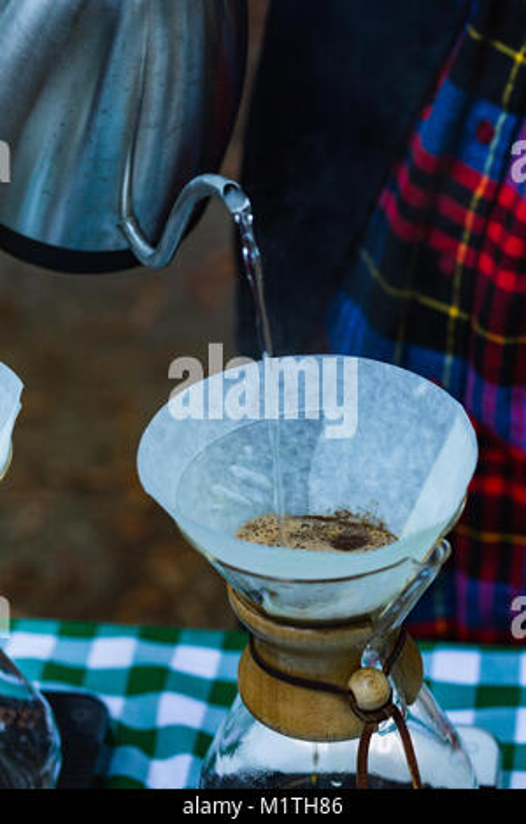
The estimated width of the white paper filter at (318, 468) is 0.157 m.
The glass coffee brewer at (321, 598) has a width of 0.105 m.
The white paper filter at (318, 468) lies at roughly 0.889 m from the camera.
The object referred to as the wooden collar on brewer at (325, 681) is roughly 0.078 m long.
